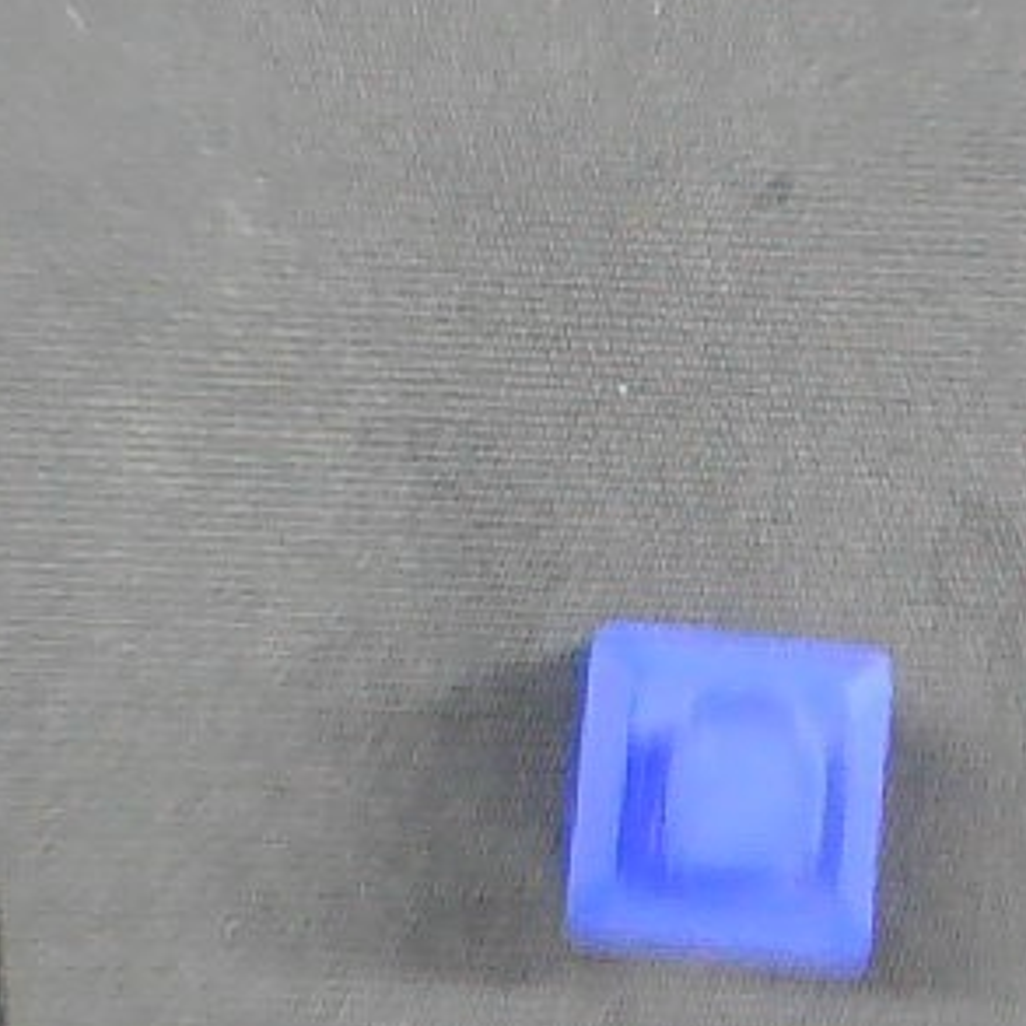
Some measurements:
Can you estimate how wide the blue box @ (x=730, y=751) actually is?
1.8 in
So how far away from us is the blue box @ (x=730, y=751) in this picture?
9.7 in
